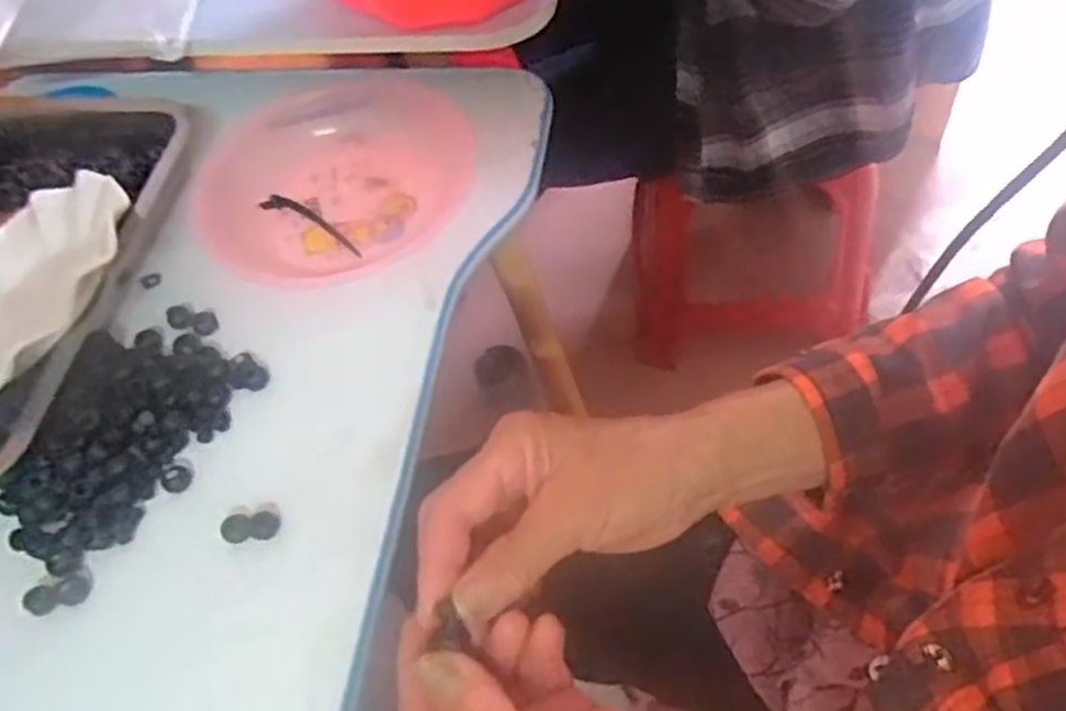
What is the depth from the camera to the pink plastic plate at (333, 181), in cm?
60.1
